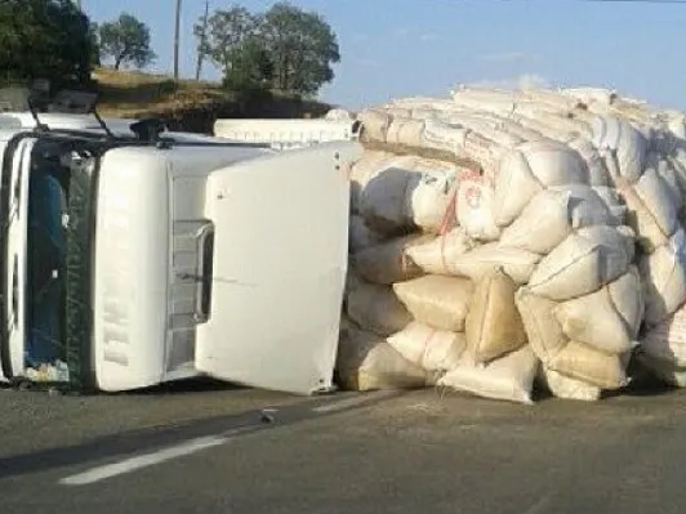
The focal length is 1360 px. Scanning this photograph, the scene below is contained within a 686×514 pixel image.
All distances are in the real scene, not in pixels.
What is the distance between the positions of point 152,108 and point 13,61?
625 centimetres

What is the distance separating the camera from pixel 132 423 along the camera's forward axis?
27.4ft

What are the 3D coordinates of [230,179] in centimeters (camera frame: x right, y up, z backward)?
(-73, 50, -881)

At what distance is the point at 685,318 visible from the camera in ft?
31.3

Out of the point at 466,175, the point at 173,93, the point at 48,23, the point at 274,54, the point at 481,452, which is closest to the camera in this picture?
the point at 481,452

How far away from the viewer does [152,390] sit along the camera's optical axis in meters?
9.43

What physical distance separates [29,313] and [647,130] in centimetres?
504

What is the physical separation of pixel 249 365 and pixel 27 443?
1736 millimetres

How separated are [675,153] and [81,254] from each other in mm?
4959

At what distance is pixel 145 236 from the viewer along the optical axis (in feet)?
28.0

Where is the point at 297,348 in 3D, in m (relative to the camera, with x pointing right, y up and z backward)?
(-0.30, -0.61, -9.02)

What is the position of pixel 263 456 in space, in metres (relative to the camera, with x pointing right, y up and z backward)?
(-0.43, -1.09, -7.41)

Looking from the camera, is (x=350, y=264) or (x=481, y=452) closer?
(x=481, y=452)

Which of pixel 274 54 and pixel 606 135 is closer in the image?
pixel 606 135

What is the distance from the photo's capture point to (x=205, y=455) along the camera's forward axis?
24.3 feet

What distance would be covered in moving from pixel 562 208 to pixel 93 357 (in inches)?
129

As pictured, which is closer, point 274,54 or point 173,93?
point 173,93

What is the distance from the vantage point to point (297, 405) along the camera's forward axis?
9.10 metres

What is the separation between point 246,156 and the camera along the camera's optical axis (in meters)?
9.20

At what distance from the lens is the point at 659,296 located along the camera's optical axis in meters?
9.51

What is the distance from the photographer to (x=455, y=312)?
9.40 m

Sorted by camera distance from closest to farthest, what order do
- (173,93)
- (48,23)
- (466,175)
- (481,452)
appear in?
(481,452), (466,175), (48,23), (173,93)

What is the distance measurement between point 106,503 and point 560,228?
4.08m
